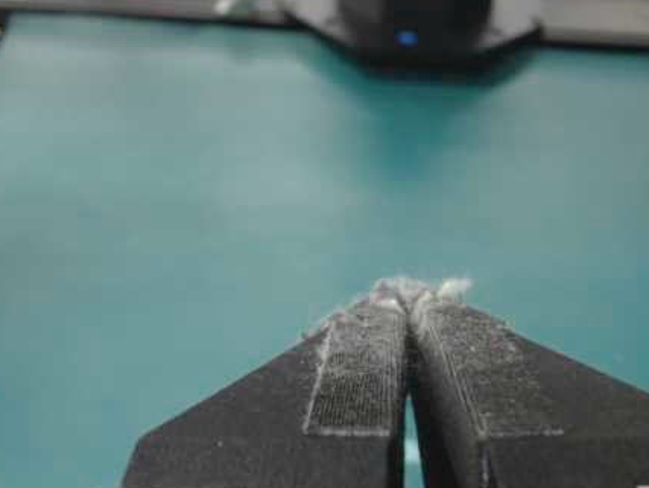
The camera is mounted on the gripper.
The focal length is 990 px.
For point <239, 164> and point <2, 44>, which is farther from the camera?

Point <2, 44> is deeper.

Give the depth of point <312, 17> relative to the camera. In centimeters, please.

That's 72.7 cm.

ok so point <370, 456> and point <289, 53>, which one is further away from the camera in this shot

That would be point <289, 53>.

